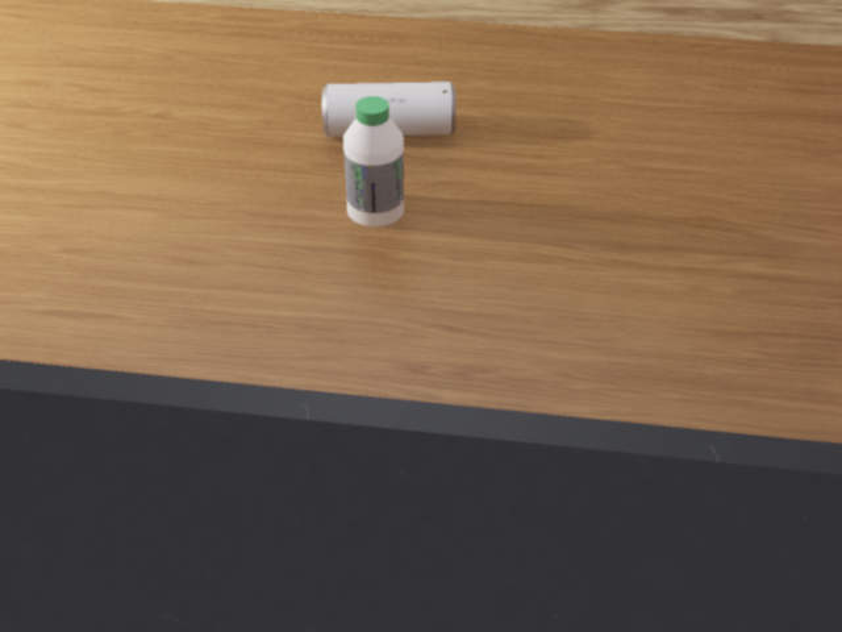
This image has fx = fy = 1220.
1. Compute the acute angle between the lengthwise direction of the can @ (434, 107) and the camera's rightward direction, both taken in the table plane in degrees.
2°.
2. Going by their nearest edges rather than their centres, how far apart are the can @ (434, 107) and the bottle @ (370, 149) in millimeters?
81 mm.
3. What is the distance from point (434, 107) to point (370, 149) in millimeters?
157 mm.
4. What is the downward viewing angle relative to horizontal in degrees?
41°.
